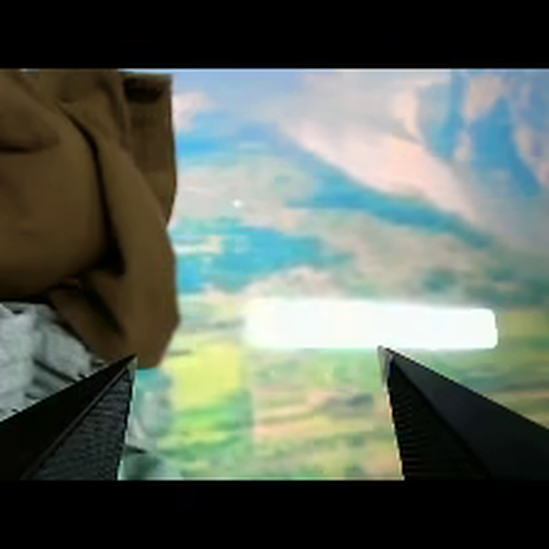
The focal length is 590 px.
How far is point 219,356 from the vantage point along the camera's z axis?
1.331ft

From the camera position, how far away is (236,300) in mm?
418

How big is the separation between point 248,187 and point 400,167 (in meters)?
0.125

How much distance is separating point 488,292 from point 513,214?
0.077m

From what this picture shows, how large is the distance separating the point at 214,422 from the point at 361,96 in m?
0.285

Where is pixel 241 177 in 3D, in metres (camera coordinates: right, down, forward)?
(-0.011, -0.080, 0.443)

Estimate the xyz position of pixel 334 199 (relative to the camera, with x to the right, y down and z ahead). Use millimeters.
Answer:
(60, -65, 451)

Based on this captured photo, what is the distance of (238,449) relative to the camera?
15.41 inches

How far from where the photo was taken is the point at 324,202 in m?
0.449

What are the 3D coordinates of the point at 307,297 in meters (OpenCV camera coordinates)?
(0.038, 0.010, 0.427)

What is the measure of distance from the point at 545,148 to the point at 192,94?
0.305m

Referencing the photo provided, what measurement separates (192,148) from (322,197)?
0.105m

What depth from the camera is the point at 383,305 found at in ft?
1.433

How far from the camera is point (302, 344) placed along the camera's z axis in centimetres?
41.8

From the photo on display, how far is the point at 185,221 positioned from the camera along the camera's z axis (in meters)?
0.426

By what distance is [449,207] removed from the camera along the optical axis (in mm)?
468

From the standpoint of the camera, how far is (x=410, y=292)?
17.45 inches

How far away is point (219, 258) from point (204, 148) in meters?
0.087
